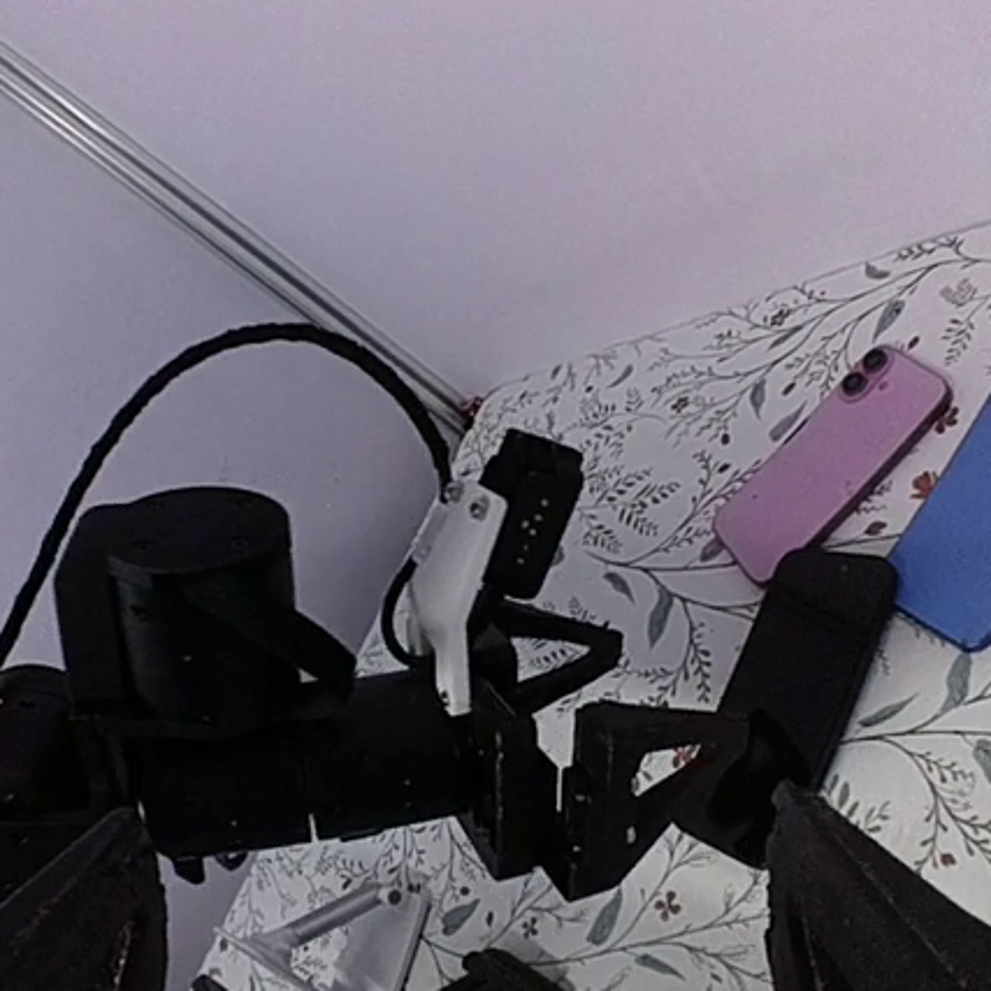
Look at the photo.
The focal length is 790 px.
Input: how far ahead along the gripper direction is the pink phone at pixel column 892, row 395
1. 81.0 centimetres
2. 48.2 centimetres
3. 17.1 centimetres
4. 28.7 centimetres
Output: 4
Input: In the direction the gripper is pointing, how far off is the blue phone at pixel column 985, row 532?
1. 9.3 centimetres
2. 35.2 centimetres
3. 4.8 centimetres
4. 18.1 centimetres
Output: 4
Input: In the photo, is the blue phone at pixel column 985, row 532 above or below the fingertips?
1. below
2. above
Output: 2
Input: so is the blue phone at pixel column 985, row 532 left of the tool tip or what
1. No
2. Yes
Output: 1
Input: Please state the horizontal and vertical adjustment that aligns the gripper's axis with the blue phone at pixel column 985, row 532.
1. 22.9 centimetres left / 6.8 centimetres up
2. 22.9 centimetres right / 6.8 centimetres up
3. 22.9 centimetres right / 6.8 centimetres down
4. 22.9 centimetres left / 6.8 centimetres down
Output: 3
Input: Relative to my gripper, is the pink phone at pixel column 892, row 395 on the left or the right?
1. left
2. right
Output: 2
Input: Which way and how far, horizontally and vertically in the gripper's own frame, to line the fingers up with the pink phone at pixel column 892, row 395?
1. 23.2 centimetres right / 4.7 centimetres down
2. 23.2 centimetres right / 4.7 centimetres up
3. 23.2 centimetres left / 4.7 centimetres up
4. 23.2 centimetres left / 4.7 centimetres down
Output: 1
